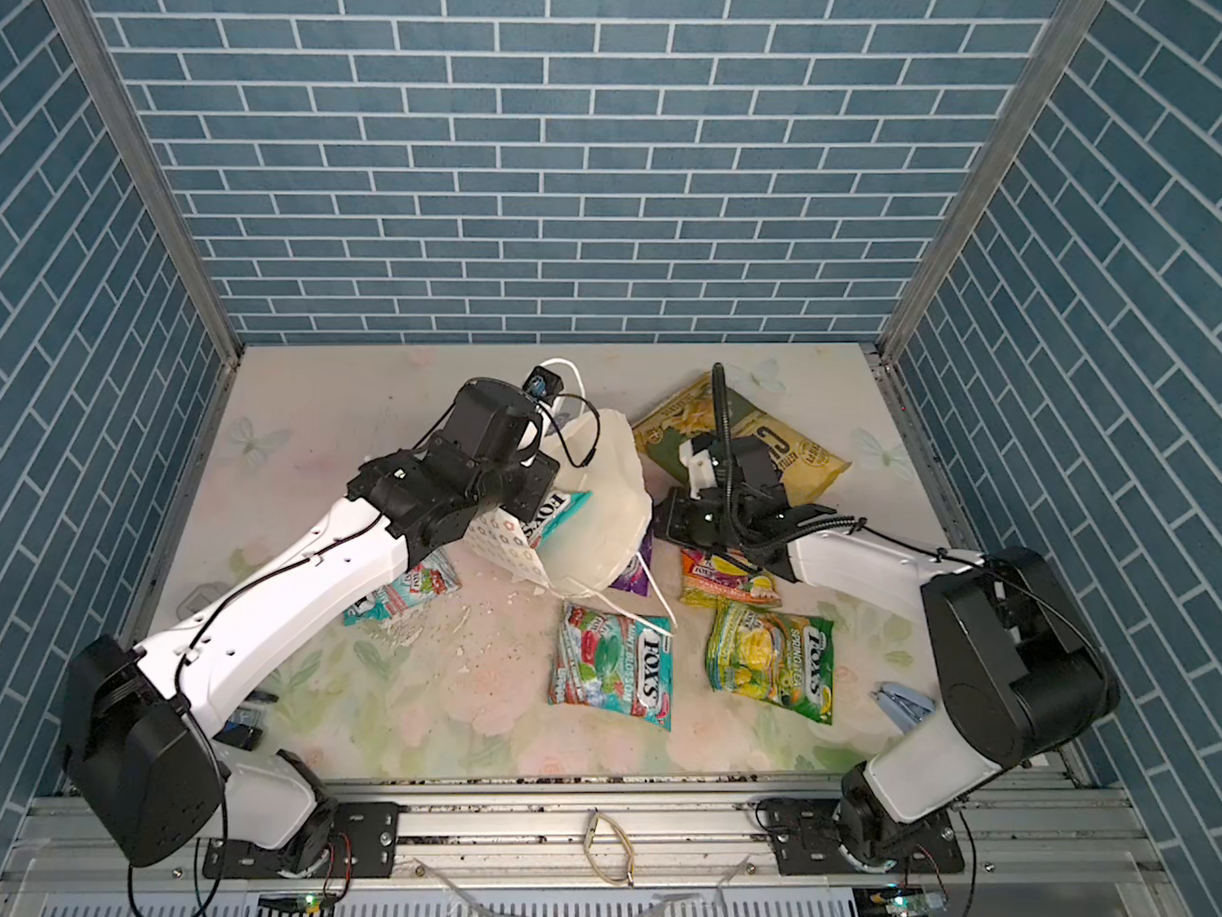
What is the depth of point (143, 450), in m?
1.00
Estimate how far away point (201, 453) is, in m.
1.16
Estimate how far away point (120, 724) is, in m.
0.46
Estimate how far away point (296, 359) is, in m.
1.23
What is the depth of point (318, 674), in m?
0.87
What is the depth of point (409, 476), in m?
0.55
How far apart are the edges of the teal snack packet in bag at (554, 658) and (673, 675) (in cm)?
15.0
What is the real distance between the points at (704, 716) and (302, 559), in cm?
58.1
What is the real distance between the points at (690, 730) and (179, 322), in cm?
96.2
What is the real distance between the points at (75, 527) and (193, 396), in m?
0.35
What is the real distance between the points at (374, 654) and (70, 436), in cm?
45.7
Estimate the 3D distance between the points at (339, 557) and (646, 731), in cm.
51.6
